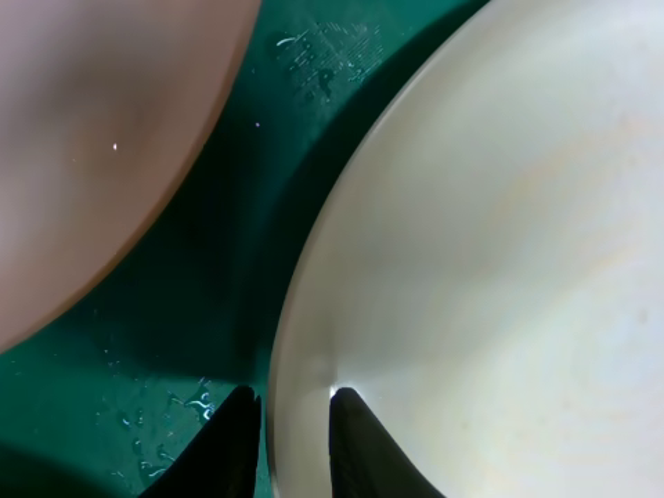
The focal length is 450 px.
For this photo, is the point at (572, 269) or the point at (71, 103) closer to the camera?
Looks like the point at (71, 103).

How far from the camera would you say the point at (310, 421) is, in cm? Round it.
I'd estimate 10cm.

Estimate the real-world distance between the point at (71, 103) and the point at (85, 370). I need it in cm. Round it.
I'd say 6cm.

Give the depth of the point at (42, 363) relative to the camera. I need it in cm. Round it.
That's 9cm.

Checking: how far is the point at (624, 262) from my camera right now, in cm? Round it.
11cm from the camera.

